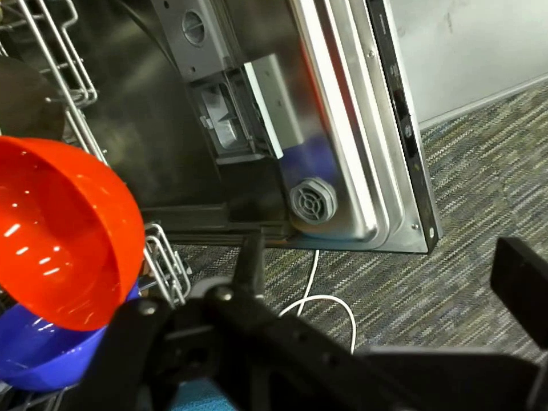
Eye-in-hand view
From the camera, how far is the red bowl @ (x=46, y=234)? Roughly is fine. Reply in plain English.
Roughly 305mm from the viewpoint.
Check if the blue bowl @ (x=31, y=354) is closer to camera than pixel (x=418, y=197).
Yes.
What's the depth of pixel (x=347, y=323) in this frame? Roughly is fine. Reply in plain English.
Somewhere near 1296mm.
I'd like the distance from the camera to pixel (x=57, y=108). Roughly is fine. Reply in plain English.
Around 381mm.
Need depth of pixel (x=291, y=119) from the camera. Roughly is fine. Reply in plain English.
About 429mm from the camera.
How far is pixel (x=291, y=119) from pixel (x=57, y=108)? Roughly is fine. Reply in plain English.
Just about 213mm.
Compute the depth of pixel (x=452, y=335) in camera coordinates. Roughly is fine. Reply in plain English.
Estimated at 1429mm.
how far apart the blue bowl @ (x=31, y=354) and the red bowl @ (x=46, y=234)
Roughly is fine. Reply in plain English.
Approximately 112mm.
